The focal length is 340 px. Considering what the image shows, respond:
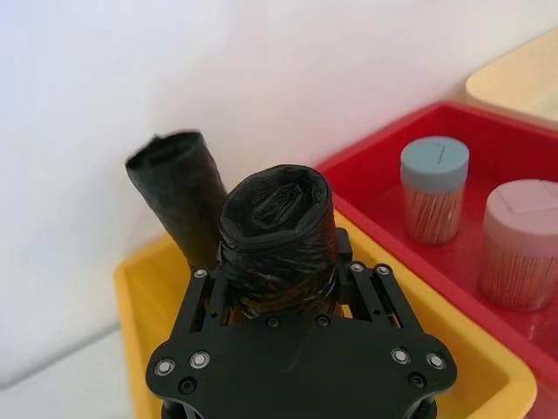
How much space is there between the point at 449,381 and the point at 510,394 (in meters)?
0.082

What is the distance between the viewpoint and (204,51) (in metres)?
0.258

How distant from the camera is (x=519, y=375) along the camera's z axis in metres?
0.154

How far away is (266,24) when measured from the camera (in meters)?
0.269

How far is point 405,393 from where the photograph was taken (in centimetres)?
9.4

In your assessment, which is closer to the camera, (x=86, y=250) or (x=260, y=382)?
(x=260, y=382)

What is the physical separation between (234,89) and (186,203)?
4.81 inches

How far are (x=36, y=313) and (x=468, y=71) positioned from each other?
1.710 ft

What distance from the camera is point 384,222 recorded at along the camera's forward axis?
36.2cm

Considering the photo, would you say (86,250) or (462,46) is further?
(462,46)

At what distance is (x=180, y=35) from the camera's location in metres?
0.245

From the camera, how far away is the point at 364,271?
15.4 centimetres

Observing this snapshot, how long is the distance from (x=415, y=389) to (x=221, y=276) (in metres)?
0.088

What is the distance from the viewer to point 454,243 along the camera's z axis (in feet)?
1.041

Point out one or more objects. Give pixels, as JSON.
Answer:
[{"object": "garbage bag", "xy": [277, 229]}]

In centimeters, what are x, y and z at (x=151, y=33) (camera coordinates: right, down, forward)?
(-8.8, -12.3, 23.7)

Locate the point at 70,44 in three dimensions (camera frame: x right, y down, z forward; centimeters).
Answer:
(-13.5, -10.7, 22.0)
